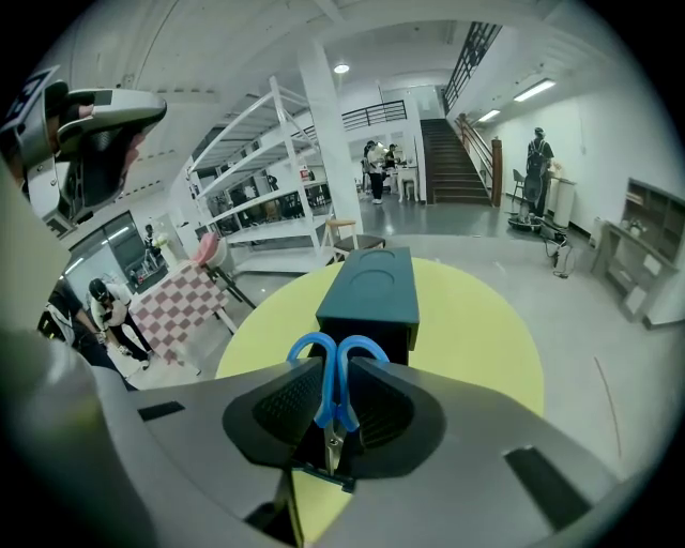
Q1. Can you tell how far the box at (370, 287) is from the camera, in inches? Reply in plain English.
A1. Relative to the camera, the box at (370, 287) sits at a depth of 10.5 in.

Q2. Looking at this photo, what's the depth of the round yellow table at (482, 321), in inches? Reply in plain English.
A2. From the lens, the round yellow table at (482, 321) is about 8.8 in away.

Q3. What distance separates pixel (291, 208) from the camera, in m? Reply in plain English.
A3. The depth of pixel (291, 208) is 2.886 m.

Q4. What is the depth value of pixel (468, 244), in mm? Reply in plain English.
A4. The distance between the lens and pixel (468, 244) is 1427 mm.

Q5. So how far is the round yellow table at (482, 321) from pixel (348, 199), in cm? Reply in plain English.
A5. In the real scene, the round yellow table at (482, 321) and pixel (348, 199) are separated by 171.6 cm, point to point.

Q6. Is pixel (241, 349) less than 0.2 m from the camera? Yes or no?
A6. No.

